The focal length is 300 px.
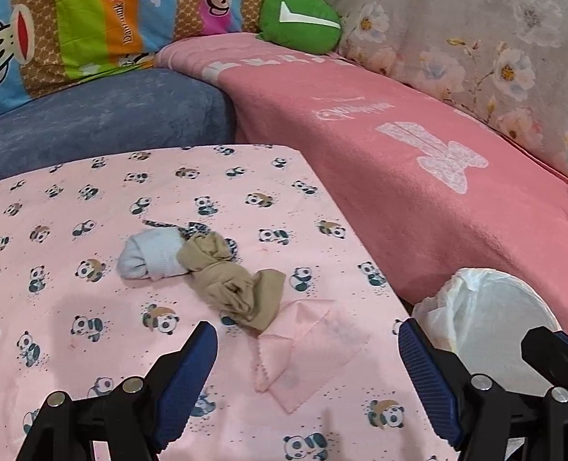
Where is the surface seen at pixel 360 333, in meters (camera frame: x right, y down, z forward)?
(0.072, 0.098, 0.265)

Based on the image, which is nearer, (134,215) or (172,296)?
(172,296)

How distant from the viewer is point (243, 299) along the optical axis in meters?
0.23

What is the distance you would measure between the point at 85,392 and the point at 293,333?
192 millimetres

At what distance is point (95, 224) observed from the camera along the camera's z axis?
12.06 inches

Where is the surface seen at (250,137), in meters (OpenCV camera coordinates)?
(-0.083, -0.224, 0.693)

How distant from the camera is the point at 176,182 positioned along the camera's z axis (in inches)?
15.01

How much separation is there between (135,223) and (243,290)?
0.564 feet

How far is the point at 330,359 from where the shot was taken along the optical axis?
241 mm

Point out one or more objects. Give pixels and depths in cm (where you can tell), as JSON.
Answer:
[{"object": "patterned sock", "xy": [200, 231]}, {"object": "pink-blanketed sofa", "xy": [423, 180], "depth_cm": 43.7}, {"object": "white sock", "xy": [152, 257], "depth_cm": 24.2}, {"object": "blue cushion", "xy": [99, 127], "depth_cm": 51.0}, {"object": "panda-print table", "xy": [60, 315], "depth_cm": 21.8}, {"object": "beige stocking", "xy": [234, 286], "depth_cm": 23.6}]

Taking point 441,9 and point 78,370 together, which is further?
point 441,9

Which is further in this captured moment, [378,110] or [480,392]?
[378,110]

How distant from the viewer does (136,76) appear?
0.76 metres

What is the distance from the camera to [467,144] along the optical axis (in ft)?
2.01

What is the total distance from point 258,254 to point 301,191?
0.14 meters

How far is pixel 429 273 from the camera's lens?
0.46m

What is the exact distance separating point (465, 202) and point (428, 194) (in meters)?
0.06

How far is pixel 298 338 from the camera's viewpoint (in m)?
0.25
